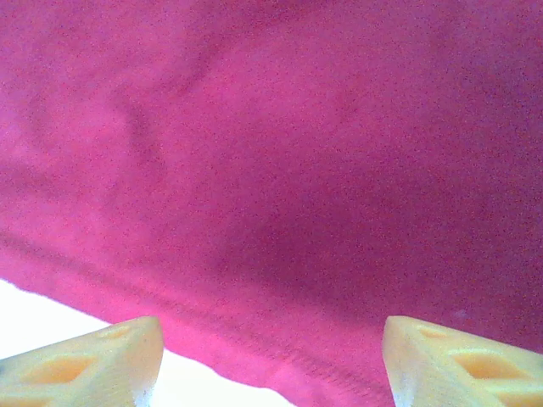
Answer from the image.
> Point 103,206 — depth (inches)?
The camera is 5.6 in from point 103,206.
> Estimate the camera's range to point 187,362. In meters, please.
Looks like 0.147 m.
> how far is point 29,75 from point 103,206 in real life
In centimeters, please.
Best guess: 6.4 cm.
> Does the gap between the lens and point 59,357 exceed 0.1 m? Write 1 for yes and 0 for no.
0
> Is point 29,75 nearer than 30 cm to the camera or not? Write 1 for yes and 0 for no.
1
